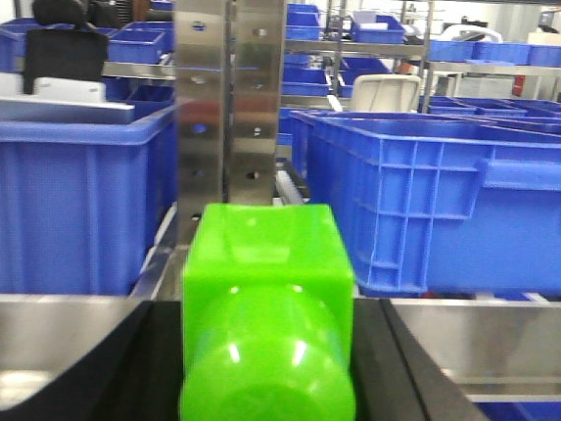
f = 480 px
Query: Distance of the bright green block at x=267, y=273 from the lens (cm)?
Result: 8.6 centimetres
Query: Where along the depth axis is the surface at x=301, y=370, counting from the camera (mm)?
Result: 75 millimetres
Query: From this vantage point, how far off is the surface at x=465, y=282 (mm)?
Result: 506 millimetres
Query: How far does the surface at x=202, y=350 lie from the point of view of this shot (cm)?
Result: 7.9 centimetres
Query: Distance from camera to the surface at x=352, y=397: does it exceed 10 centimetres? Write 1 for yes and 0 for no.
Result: 0
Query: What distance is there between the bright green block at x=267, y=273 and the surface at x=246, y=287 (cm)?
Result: 0.4 centimetres
